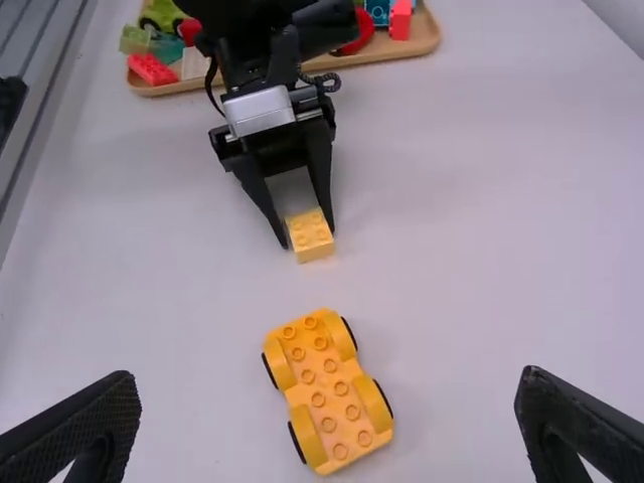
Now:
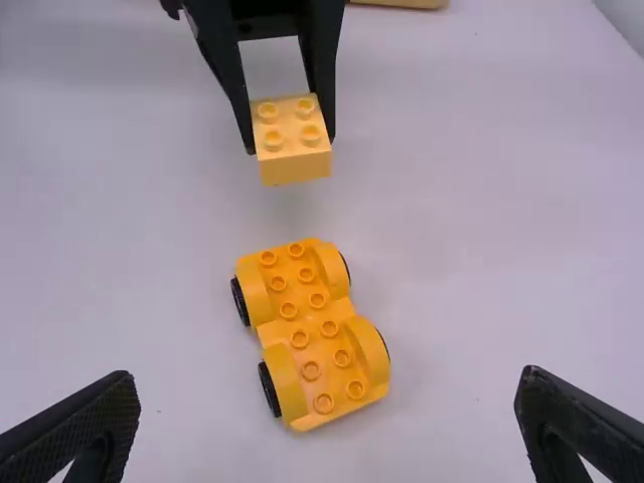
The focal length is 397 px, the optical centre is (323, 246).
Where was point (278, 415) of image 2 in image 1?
[304, 463]
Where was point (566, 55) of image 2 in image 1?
[562, 74]
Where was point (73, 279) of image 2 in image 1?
[147, 360]
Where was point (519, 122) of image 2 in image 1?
[514, 157]
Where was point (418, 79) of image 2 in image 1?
[414, 131]
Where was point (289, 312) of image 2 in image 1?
[307, 377]
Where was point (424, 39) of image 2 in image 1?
[418, 87]
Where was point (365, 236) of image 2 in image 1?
[372, 295]
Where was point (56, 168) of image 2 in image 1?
[125, 268]
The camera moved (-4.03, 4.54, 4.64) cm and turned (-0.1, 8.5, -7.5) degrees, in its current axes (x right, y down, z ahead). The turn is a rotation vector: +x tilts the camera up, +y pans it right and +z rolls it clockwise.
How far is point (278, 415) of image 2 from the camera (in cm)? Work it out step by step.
In image 1: (304, 463)
Lens distortion: small
Without the rotation = (304, 463) rotated by (0.1, -8.5, 7.5) degrees = (215, 459)
Parallax in x = 215 - 278 = -63 px
Pixels from centre = 215 - 323 = -108 px
Depth = (focal length * move right - pixels from centre * move ahead) / parallax = (397 * (-4.03) - (-108) * 4.64) / (-63) = (-1599.91 - (-501.12)) / (-63) = -1098.79 / (-63) = 17.4 cm
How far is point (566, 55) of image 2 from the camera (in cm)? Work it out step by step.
In image 1: (562, 74)
Lens distortion: small
Without the rotation = (562, 74) rotated by (0.1, -8.5, 7.5) degrees = (506, 113)
Parallax in x = 506 - 566 = -60 px
Pixels from centre = 506 - 323 = 183 px
Depth = (focal length * move right - pixels from centre * move ahead) / parallax = (397 * (-4.03) - 183 * 4.64) / (-60) = (-1599.91 - 849.12) / (-60) = -2449.03 / (-60) = 40.8 cm
